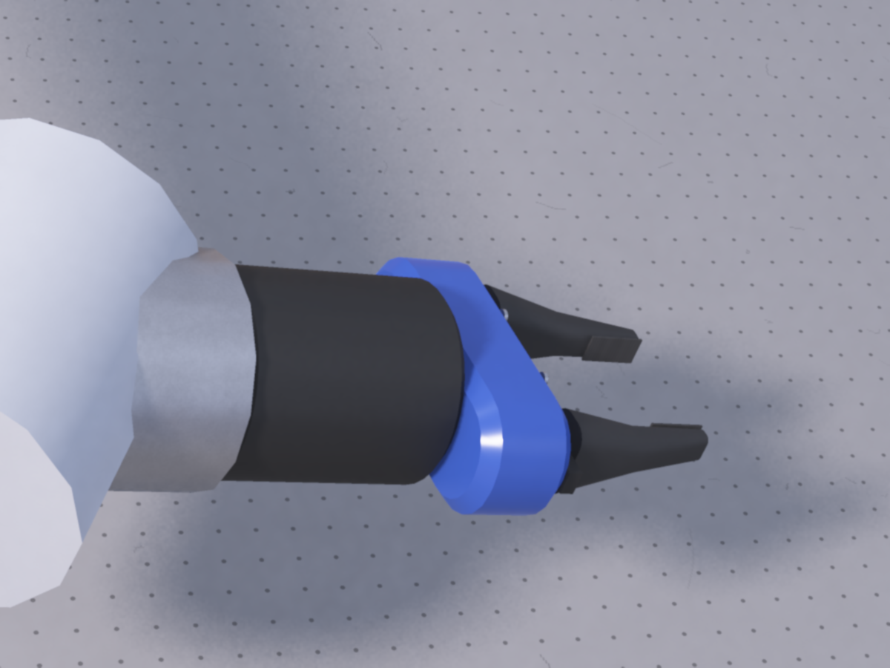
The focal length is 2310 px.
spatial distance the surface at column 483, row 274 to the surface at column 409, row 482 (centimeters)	26.9
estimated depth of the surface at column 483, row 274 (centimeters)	100.7
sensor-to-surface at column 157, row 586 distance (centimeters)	85.5
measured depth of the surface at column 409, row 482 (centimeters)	74.9
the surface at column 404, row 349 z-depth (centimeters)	72.1
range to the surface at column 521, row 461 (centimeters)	72.6
